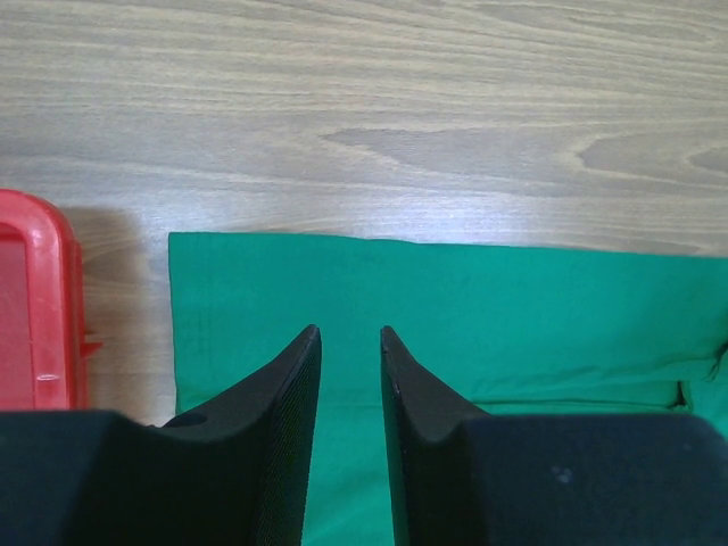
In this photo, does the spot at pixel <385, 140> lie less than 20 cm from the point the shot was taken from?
Nope.

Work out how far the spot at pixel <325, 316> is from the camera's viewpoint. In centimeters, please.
28.3 cm.

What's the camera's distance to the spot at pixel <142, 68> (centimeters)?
24.6 cm.

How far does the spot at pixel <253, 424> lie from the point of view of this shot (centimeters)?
6.9 cm.

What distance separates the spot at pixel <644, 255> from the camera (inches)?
13.7 in.

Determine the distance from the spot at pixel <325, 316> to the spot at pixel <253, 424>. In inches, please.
8.4 in.

